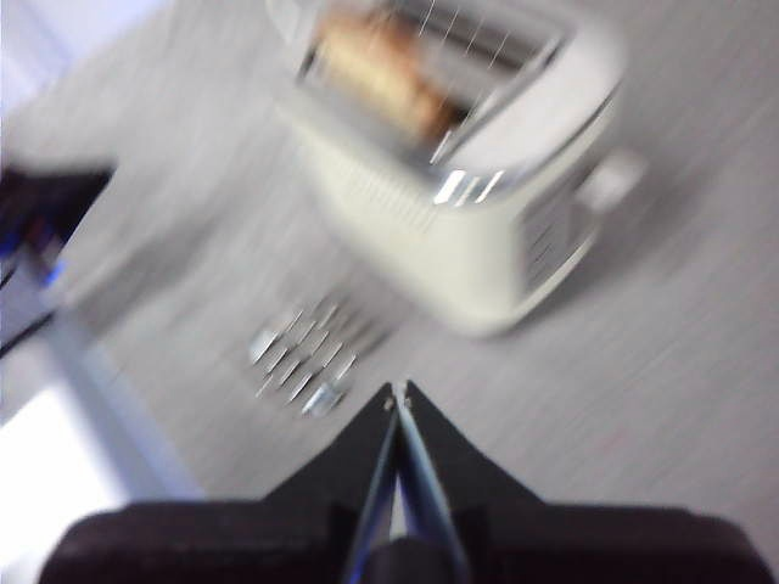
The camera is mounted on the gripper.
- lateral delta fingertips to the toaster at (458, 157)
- right 3.6 cm
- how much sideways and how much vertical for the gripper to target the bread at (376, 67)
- left 1.6 cm, then up 7.8 cm
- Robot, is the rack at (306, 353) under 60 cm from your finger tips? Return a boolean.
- true
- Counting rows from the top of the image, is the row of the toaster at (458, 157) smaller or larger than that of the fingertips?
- smaller
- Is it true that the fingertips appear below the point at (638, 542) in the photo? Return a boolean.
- false
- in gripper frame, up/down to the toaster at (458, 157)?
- up 2.5 cm
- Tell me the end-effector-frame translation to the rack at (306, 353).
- left 8.6 cm, then down 16.5 cm, then forward 34.6 cm
